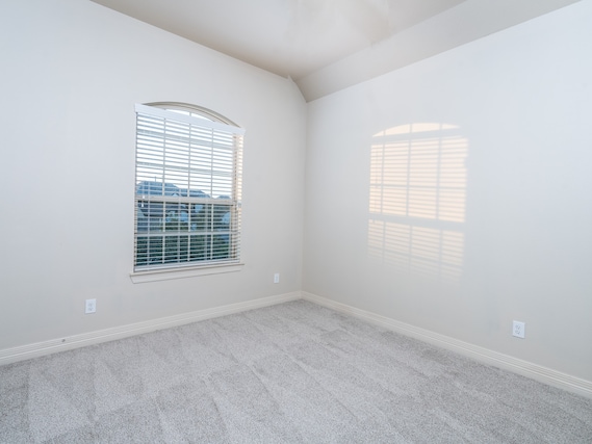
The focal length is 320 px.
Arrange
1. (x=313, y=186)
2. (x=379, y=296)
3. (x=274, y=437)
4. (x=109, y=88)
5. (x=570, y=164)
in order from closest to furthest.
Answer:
1. (x=274, y=437)
2. (x=570, y=164)
3. (x=109, y=88)
4. (x=379, y=296)
5. (x=313, y=186)

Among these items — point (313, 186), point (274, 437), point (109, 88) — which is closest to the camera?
point (274, 437)

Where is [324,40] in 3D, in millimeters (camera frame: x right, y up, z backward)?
(265, 1744, -3094)

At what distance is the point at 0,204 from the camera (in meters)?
2.29

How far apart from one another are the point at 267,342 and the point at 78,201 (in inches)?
78.6

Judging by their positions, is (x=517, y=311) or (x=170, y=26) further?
(x=170, y=26)

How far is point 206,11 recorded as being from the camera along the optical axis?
2.70 meters

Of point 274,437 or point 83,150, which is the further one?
point 83,150

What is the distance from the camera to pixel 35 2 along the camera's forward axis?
7.78 feet

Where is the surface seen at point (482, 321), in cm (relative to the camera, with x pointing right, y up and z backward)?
(152, -82, -267)

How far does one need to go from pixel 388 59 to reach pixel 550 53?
130cm

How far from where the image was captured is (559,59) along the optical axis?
2.31 m

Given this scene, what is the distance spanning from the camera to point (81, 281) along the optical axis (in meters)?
2.65

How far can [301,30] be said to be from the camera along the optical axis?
2953 mm

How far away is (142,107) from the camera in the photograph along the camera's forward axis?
9.53ft

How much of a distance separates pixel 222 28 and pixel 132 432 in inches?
124

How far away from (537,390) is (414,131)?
226cm

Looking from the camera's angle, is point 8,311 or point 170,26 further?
point 170,26

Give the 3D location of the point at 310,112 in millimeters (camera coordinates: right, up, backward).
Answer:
(186, 1431, -4228)

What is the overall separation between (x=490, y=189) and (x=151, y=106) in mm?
3057

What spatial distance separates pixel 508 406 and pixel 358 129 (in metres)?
2.77

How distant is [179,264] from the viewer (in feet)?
10.7

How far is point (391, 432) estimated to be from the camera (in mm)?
1759
